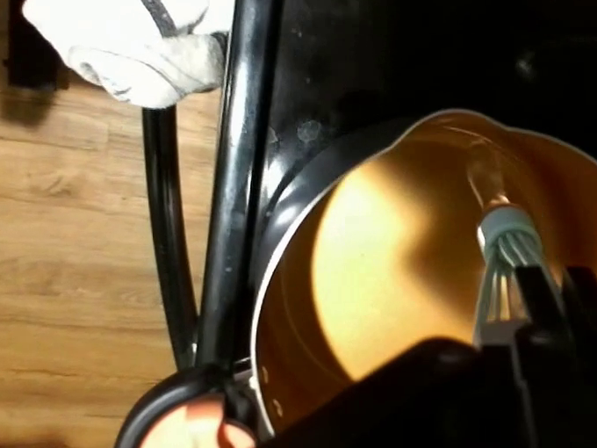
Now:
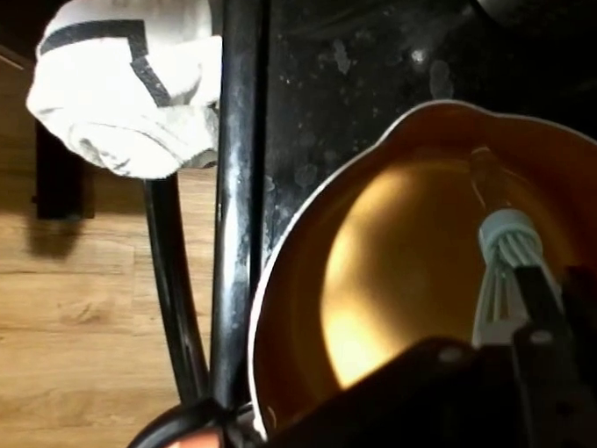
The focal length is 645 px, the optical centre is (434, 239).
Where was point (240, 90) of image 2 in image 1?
[252, 41]
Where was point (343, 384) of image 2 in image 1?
[325, 332]
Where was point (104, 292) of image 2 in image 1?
[76, 167]
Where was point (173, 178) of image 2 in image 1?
[172, 108]
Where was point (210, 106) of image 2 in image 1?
[214, 36]
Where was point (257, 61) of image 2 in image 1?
[271, 13]
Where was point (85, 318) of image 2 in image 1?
[55, 191]
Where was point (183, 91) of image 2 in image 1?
[189, 23]
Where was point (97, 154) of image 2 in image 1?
[96, 76]
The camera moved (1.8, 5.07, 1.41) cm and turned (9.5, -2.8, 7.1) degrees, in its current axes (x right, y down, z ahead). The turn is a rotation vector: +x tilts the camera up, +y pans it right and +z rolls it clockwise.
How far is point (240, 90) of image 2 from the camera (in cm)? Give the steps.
Same point in image 1: (252, 41)
Lens distortion: small
Without the rotation = (252, 41) rotated by (-9.5, 2.8, -7.1) degrees = (275, 176)
Shift in y = 176 - 90 = 86 px
Pixels from centre = 176 - 239 = -63 px
Depth = (focal length * move down - pixels from centre * move ahead) / shift = (645 * 5.07 - (-63) * 1.41) / 86 = (3270.15 - (-88.83)) / 86 = 3358.98 / 86 = 39.1 cm
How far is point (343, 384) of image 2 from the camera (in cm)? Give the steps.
Same point in image 1: (325, 332)
Lens distortion: small
Without the rotation = (325, 332) rotated by (-9.5, 2.8, -7.1) degrees = (373, 455)
Shift in y = 455 - 384 = 71 px
Pixels from centre = 455 - 239 = 216 px
Depth = (focal length * move down - pixels from centre * move ahead) / shift = (645 * 5.07 - 216 * 1.41) / 71 = (3270.15 - 304.56) / 71 = 2965.59 / 71 = 41.8 cm
